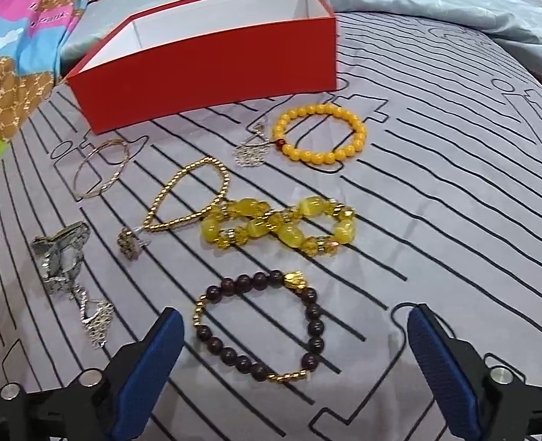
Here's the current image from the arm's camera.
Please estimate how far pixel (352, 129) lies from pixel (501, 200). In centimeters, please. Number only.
11.4
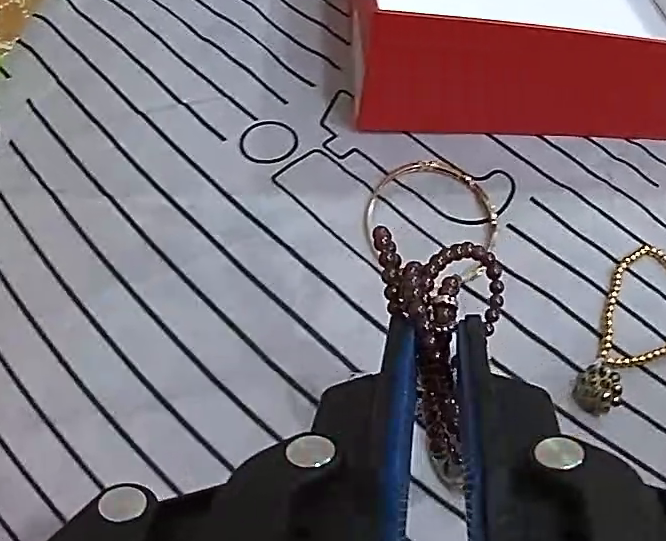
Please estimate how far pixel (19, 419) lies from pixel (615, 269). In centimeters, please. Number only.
24.1
